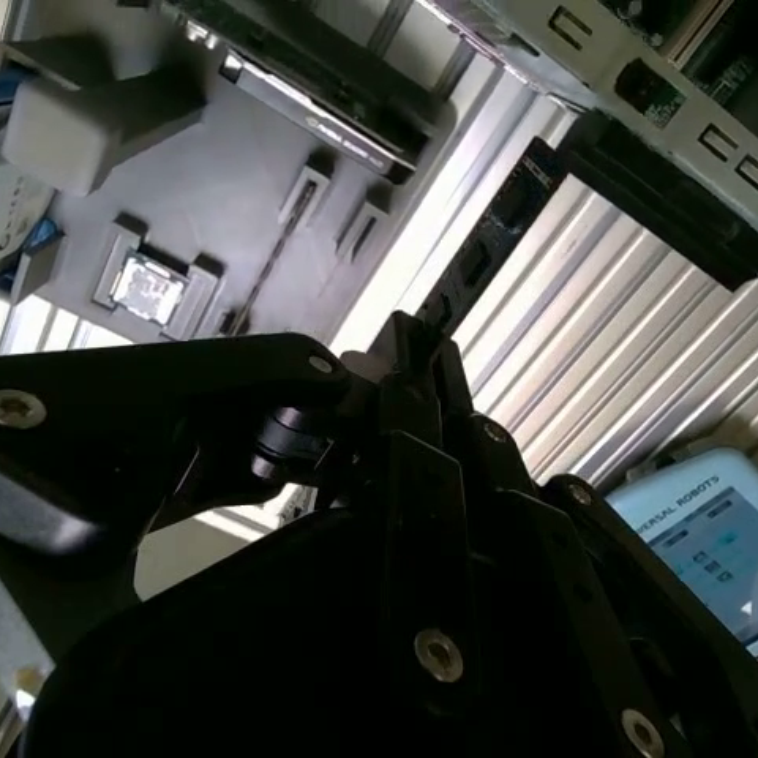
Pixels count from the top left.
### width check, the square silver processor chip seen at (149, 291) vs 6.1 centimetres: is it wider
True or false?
false

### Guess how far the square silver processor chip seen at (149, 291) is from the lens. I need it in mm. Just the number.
359

